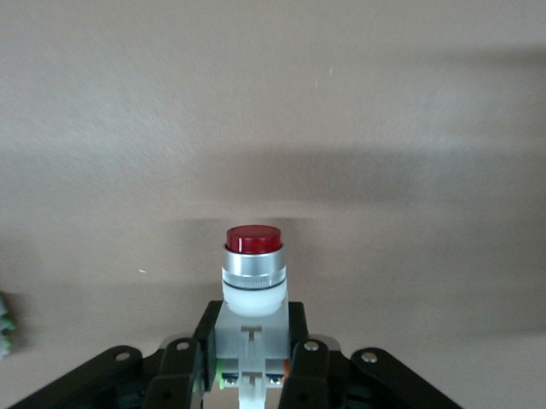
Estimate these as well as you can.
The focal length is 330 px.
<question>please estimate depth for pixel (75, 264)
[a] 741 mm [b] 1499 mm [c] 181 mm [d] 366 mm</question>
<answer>c</answer>
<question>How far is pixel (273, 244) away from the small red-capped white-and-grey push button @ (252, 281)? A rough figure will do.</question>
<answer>17 mm.</answer>
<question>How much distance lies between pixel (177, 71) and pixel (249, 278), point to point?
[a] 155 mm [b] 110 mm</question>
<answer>b</answer>
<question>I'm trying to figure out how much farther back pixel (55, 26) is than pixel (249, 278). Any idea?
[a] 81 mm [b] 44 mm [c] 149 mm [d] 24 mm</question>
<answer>d</answer>
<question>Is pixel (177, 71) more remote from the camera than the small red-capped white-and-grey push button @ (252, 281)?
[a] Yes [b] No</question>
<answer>a</answer>
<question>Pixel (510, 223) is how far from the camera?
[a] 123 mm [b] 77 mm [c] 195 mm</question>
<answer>c</answer>
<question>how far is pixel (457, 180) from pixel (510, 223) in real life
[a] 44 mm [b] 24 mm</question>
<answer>a</answer>
